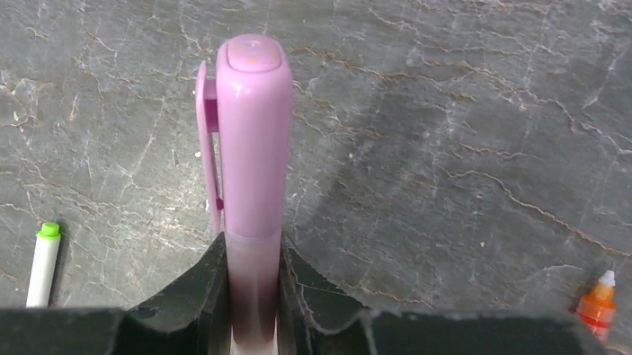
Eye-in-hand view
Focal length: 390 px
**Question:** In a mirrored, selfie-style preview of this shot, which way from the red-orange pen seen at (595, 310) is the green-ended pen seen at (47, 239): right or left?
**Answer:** right

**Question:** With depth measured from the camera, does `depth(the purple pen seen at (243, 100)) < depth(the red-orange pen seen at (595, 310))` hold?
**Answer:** yes

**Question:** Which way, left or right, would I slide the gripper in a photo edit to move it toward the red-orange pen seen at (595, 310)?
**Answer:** right

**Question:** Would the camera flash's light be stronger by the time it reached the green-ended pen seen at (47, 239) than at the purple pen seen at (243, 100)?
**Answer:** no

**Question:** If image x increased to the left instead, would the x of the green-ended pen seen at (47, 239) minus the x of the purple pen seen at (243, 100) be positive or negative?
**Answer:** positive

